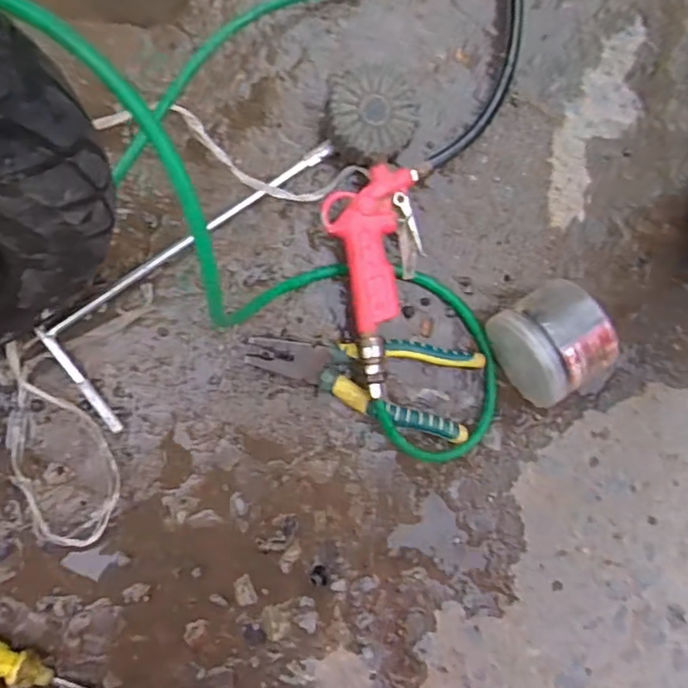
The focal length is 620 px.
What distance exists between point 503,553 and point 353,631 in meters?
0.15

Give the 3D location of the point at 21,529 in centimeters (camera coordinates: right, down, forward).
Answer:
(-25.3, 14.6, 48.8)

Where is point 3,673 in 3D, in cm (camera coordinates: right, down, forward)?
(-25.6, 24.8, 46.7)

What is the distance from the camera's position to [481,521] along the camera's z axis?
557mm

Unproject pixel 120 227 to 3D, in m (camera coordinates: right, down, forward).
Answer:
(-0.175, -0.091, 0.489)

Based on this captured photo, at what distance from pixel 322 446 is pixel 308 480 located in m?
0.03

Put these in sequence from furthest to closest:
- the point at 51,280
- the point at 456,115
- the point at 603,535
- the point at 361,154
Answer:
the point at 603,535, the point at 456,115, the point at 361,154, the point at 51,280

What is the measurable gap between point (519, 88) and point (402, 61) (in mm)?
106

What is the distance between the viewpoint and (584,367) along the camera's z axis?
479 mm

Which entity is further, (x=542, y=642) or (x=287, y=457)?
(x=542, y=642)

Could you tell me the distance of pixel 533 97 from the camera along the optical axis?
54.4cm

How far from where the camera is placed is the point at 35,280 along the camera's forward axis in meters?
0.34

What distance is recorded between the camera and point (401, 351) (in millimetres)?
525

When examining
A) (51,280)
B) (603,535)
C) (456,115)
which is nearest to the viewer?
(51,280)

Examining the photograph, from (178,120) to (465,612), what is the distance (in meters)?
0.49

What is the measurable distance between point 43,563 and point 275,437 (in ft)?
0.68

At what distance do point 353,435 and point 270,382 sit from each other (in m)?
0.08

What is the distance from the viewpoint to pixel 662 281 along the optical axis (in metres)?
0.56

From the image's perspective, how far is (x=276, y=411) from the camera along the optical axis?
51.8cm

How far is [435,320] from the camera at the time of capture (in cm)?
53.2

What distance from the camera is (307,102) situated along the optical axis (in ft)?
1.68

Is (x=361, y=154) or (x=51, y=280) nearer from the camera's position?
(x=51, y=280)

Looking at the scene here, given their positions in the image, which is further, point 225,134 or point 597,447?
point 597,447
